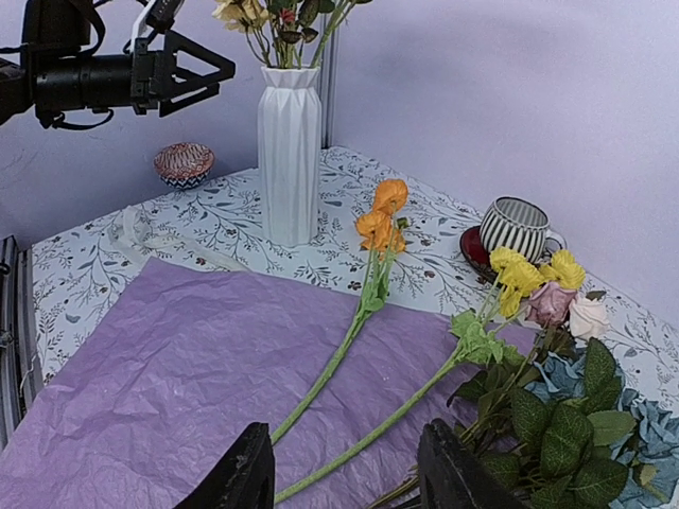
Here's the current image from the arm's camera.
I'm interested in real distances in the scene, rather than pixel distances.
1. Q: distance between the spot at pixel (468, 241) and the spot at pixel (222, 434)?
Approx. 0.409 m.
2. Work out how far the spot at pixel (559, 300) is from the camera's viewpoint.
Approx. 0.293 m.
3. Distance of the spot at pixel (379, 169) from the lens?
Approx. 0.748 m.
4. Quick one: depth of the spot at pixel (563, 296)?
Approx. 0.292 m.
